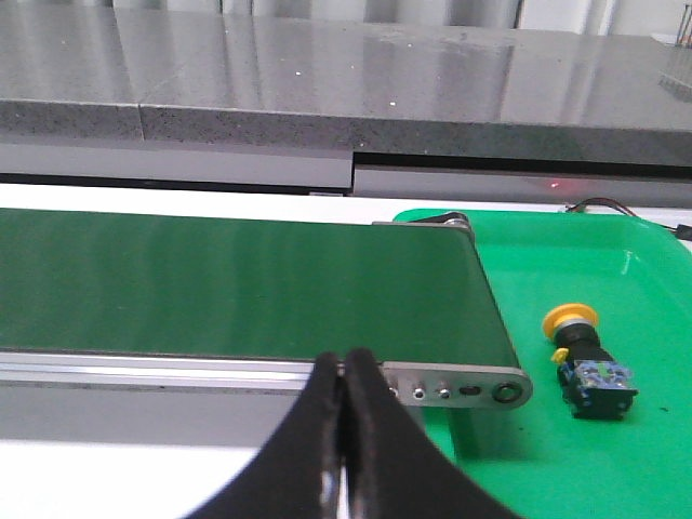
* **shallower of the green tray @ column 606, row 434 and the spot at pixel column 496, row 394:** spot at pixel column 496, row 394
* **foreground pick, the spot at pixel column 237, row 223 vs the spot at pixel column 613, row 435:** spot at pixel column 613, row 435
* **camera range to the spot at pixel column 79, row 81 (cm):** 61
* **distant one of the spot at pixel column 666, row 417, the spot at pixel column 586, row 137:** spot at pixel column 586, row 137
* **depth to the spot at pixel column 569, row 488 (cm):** 30
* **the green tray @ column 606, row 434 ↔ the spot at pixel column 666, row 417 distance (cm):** 5
